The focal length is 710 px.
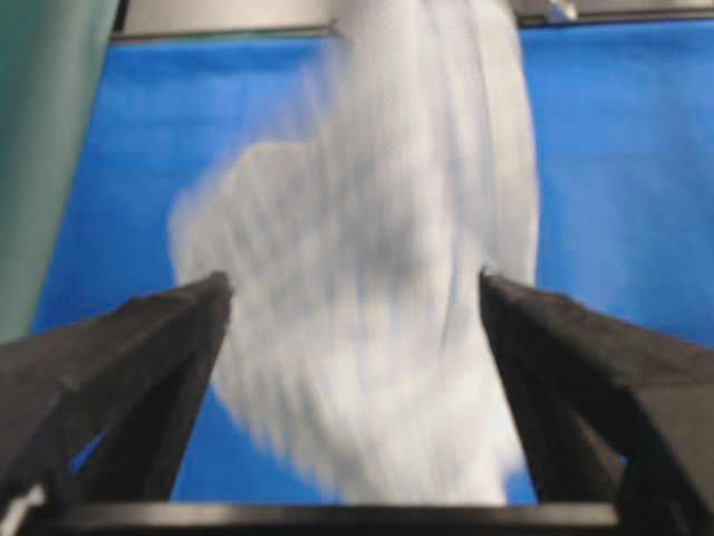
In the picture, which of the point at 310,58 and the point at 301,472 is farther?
the point at 310,58

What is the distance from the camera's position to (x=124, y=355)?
0.106 metres

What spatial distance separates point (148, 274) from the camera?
630mm

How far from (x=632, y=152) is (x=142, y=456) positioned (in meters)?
0.627

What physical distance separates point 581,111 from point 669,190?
4.52 inches

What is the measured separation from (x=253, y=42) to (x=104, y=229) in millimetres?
253

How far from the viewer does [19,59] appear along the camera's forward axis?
60.2 centimetres

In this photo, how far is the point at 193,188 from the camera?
677 mm

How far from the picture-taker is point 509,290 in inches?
5.60

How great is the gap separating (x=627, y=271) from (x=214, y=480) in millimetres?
373

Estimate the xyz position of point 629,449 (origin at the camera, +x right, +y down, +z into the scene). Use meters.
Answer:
(0.036, 0.023, 0.089)

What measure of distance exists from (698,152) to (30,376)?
68.0 centimetres

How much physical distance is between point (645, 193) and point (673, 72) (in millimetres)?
152

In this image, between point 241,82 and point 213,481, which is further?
point 241,82

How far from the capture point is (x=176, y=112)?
72.3cm

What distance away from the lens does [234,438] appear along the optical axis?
1.766 feet

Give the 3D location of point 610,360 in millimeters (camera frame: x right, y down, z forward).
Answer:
(38, 14, 100)

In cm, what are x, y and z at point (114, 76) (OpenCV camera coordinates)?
(-24.3, -19.7, 74.8)

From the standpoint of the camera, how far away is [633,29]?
0.719 m

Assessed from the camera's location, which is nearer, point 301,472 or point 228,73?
point 301,472

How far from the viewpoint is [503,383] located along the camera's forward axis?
13.8cm
